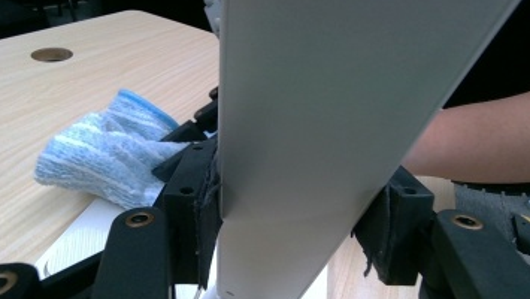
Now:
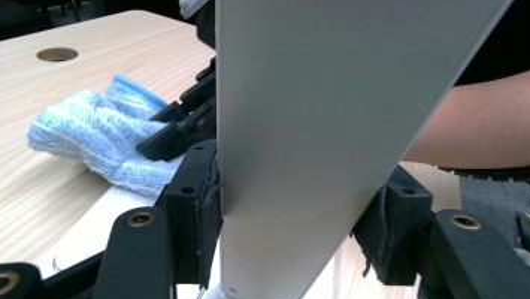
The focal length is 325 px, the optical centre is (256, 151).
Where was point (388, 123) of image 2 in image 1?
[378, 128]
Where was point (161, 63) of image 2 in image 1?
[157, 64]
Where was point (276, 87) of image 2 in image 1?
[265, 91]
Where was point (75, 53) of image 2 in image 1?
[70, 53]
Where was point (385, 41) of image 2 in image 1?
[374, 46]
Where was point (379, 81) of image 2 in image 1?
[369, 86]
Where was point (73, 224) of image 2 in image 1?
[66, 227]
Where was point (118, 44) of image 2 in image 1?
[114, 44]
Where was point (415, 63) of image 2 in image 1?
[404, 68]
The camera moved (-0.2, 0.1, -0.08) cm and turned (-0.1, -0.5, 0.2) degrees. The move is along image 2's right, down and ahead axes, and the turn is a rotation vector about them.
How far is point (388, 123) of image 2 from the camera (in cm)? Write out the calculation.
In image 1: (378, 128)
Lens distortion: small
Corrected for the turn = (378, 128) rotated by (0.1, 0.5, -0.2) degrees = (381, 127)
Shift in x = 381 - 388 = -7 px, too small to triangulate
Depth ~ 6.4 cm
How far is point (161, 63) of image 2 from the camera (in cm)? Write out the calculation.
In image 1: (157, 64)
Lens distortion: small
Corrected for the turn = (157, 64) rotated by (0.1, 0.5, -0.2) degrees = (160, 64)
Shift in x = 160 - 161 = -1 px, too small to triangulate
Depth ~ 45.5 cm
